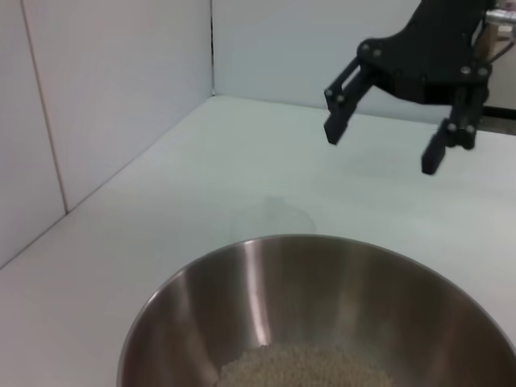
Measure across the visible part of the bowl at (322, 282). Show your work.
True span ≈ 21.7 cm
Edge pixels: (141, 310), (484, 310)
Apparent span = 484 − 141 = 343 px
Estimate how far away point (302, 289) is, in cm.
38.4
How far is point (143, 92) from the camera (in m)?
0.64
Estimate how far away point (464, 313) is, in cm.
32.7
